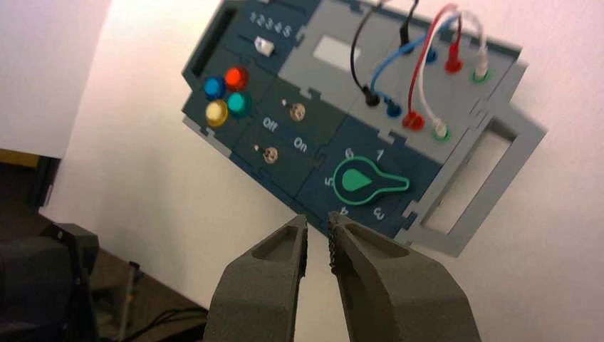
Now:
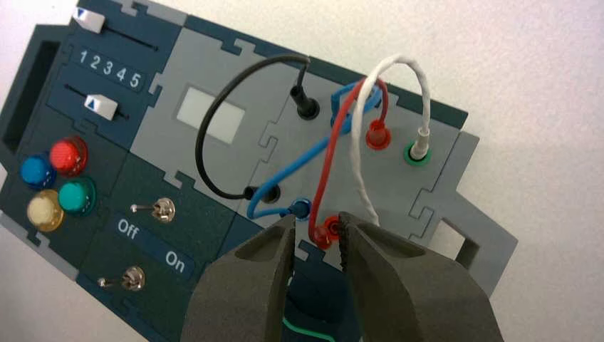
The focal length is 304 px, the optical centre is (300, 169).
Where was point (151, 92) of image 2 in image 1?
[297, 37]
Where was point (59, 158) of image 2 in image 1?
[231, 79]
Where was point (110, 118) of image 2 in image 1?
[268, 55]
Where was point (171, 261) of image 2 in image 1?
[297, 144]
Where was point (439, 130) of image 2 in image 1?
[499, 60]
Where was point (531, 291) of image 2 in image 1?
[568, 210]
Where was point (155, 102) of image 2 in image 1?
[299, 44]
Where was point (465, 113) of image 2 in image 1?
[519, 49]
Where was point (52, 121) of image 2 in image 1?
[226, 58]
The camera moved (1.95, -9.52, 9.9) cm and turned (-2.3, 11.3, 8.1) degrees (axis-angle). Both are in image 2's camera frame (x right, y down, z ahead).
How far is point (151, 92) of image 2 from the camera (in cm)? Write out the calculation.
Same point in image 1: (297, 37)
Lens distortion: small
Corrected for the turn = (297, 37) rotated by (2.3, -11.3, -8.1) degrees = (215, 24)
Parallax in y = 24 - 92 = -68 px
Pixels from centre = 24 - 169 = -145 px
Depth = (focal length · move down - pixels from centre · move ahead) / parallax = (304 · (-9.52) - (-145) · 9.9) / (-68) = (-2894.08 - (-1435.5)) / (-68) = -1458.58 / (-68) = 21.4 cm
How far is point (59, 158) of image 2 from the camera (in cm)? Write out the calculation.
Same point in image 1: (231, 79)
Lens distortion: small
Corrected for the turn = (231, 79) rotated by (2.3, -11.3, -8.1) degrees = (148, 75)
Parallax in x = 148 - 59 = 89 px
Pixels from centre = 148 - 300 = -152 px
Depth = (focal length · move right - pixels from centre · move ahead) / parallax = (304 · 1.95 - (-152) · 9.9) / 89 = (592.8 - (-1504.8)) / 89 = 2097.6 / 89 = 23.6 cm
